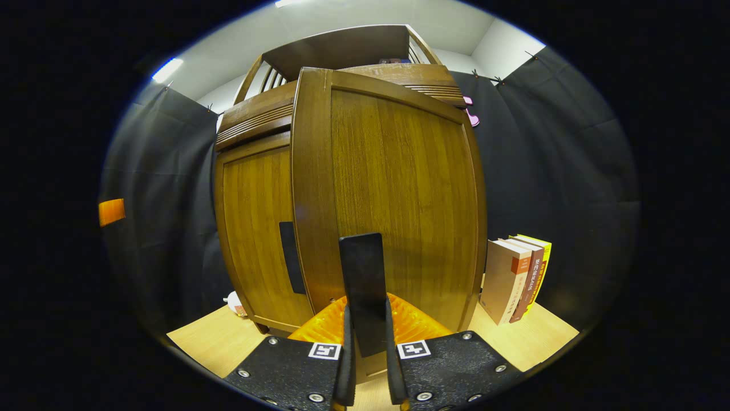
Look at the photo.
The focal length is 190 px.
1. Say the depth of the point at x=312, y=87. Answer in metres. Reply in plain English.
The estimated depth of the point at x=312, y=87 from the camera is 0.138 m.
2. Say the depth of the point at x=323, y=317. Answer in metres. Reply in plain English.
The estimated depth of the point at x=323, y=317 from the camera is 0.101 m.
3. Say the depth of the point at x=274, y=287. Answer in metres. Reply in plain English.
The estimated depth of the point at x=274, y=287 from the camera is 0.326 m.
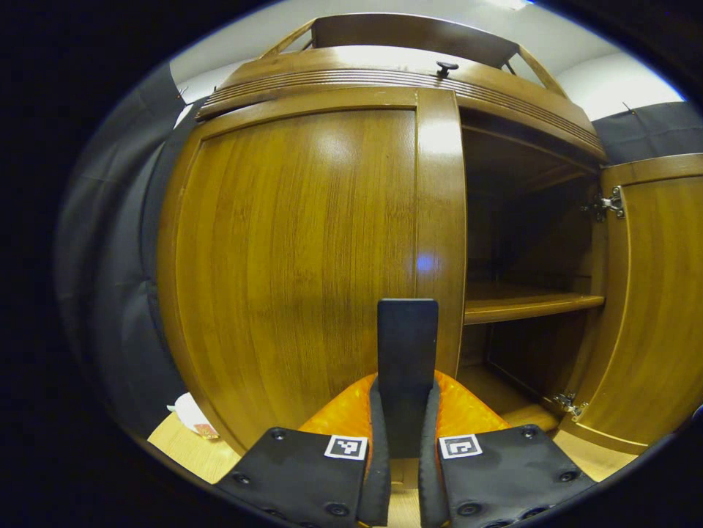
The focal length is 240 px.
4. Say the depth of the point at x=344, y=97. Answer in metres. Reply in plain English.
The estimated depth of the point at x=344, y=97 from the camera is 0.141 m.
5. Say the depth of the point at x=583, y=243. Answer in metres. Reply in plain English.
The estimated depth of the point at x=583, y=243 from the camera is 0.215 m.
6. Say the depth of the point at x=379, y=117. Answer in metres. Reply in plain English.
The estimated depth of the point at x=379, y=117 from the camera is 0.145 m.
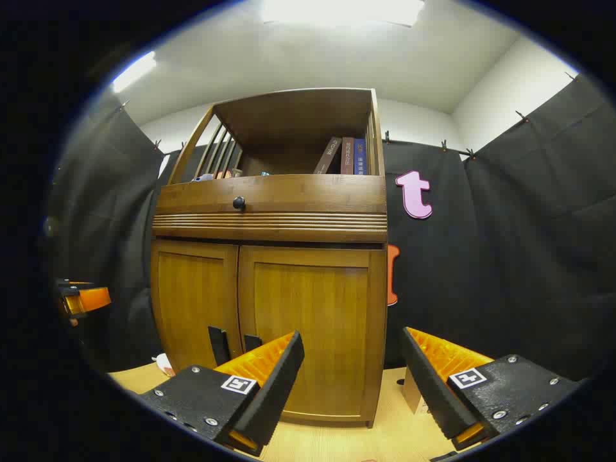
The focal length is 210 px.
7. Say the depth of the point at x=395, y=227. Answer in metres. Reply in plain English.
The estimated depth of the point at x=395, y=227 from the camera is 0.927 m.
8. Say the depth of the point at x=369, y=120. Answer in metres. Reply in plain English.
The estimated depth of the point at x=369, y=120 from the camera is 0.591 m.
9. Say the depth of the point at x=428, y=258. Answer in metres. Reply in plain English.
The estimated depth of the point at x=428, y=258 from the camera is 0.857 m.
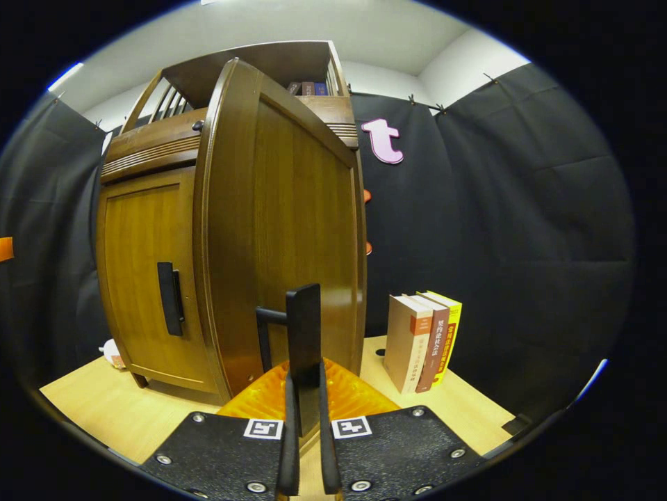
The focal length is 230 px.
10. Say the depth of the point at x=226, y=233. Answer in metres. Reply in plain English.
The estimated depth of the point at x=226, y=233 from the camera is 0.138 m.
11. Say the depth of the point at x=160, y=296. Answer in metres. Reply in plain English.
The estimated depth of the point at x=160, y=296 from the camera is 0.312 m.
12. Say the depth of the point at x=458, y=164. Answer in metres. Reply in plain English.
The estimated depth of the point at x=458, y=164 from the camera is 0.987 m.
